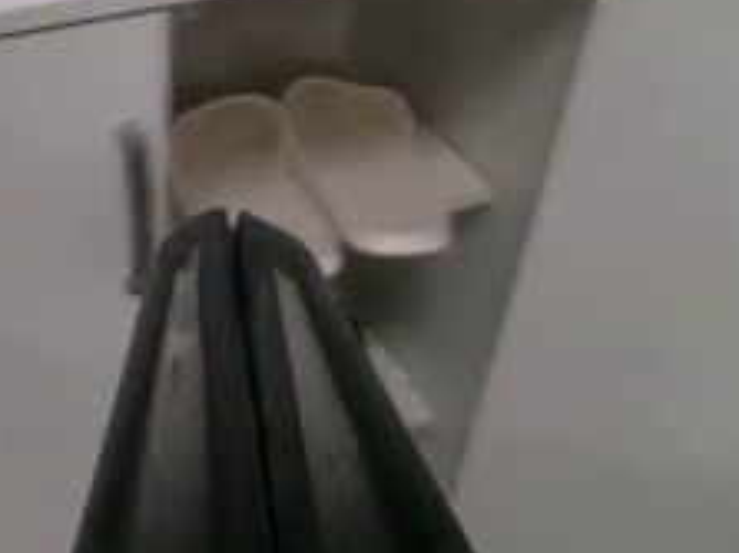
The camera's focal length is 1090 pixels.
Going by depth from the camera, is the point at (104, 71) the nearer one relative to the point at (372, 48)?

yep

How far is the point at (584, 18) from me, looking through this camera?

approx. 23.7in

Looking at this photo, what's the depth of the point at (594, 283)?

approx. 26.5in

What is the true 3D distance from the point at (555, 309) to the point at (551, 173)?

approx. 3.8in

